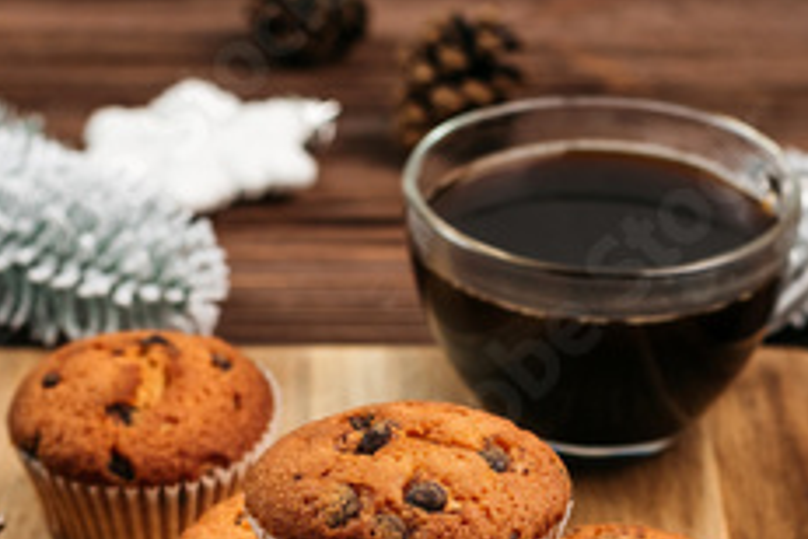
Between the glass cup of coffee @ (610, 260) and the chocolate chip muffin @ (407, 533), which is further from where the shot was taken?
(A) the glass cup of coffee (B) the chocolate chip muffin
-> (A)
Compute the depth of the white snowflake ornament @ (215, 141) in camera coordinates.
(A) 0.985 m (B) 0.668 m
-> (A)
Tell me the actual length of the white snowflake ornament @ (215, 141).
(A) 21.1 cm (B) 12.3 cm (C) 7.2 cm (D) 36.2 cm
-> (C)
